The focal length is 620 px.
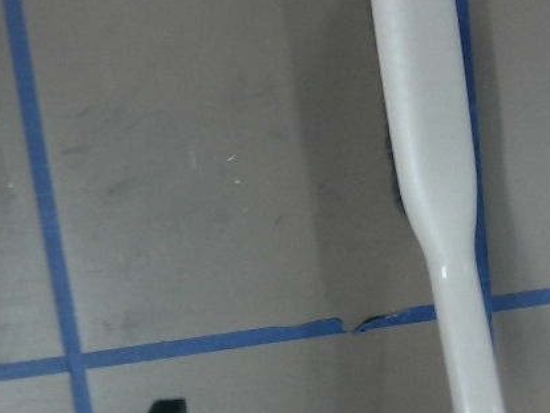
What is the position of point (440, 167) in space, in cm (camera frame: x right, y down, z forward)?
(7.9, -1.8, 29.1)

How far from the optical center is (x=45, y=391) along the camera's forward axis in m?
0.367

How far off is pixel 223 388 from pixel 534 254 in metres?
0.198

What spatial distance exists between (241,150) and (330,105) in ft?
0.181

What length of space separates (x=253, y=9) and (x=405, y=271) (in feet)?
0.557

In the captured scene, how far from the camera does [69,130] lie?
341 millimetres

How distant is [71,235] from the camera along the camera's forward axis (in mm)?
351

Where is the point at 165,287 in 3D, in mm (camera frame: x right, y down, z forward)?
(-61, 46, 356)

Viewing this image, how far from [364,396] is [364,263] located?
8.2 cm

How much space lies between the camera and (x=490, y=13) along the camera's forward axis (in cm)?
32.8

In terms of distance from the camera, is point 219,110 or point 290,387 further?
point 290,387

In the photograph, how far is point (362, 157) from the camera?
343 millimetres

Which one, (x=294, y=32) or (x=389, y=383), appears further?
(x=389, y=383)

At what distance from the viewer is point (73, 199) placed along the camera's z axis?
347 mm

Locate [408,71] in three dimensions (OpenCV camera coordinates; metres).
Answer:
(0.063, -0.064, 0.284)

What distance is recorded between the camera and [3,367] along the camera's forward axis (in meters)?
0.364

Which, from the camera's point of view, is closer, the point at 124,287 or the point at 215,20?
the point at 215,20

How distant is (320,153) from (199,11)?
100 mm

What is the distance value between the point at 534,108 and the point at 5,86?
0.948 ft

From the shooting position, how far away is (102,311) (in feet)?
1.176

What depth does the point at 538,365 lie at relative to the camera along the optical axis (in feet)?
1.197
